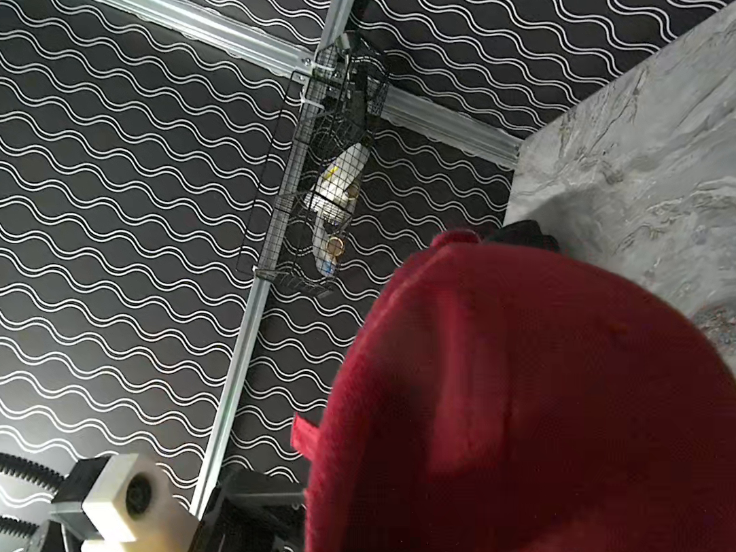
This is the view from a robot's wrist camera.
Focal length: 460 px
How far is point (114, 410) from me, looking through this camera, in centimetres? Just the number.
69.5
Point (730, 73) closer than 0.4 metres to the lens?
No
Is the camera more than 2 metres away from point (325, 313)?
No
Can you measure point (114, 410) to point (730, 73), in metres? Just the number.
0.889
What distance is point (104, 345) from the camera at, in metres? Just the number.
0.703
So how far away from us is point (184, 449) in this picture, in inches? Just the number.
28.3
